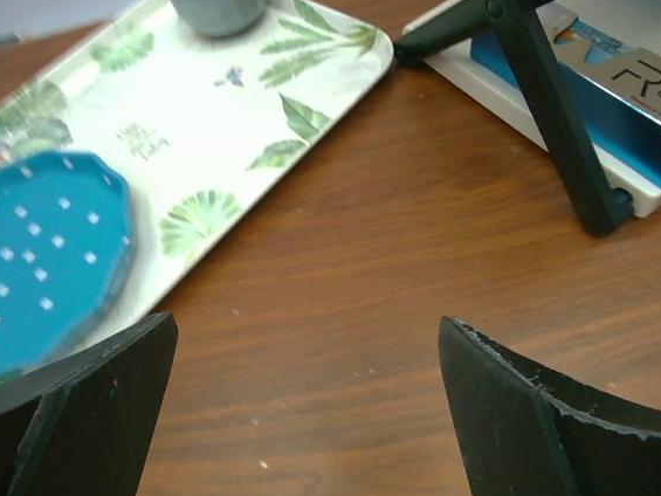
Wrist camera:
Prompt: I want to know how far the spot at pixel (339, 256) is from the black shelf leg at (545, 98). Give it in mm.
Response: About 165 millimetres apart.

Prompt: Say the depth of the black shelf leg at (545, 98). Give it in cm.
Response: Approximately 26.8 centimetres.

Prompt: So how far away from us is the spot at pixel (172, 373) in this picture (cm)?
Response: The depth is 30.8 centimetres.

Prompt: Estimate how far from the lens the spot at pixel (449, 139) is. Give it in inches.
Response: I'd say 14.3 inches.

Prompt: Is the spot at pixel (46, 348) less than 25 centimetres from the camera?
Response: No

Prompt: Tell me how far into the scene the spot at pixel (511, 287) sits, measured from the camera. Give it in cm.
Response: The camera is 29.8 centimetres from the spot at pixel (511, 287).

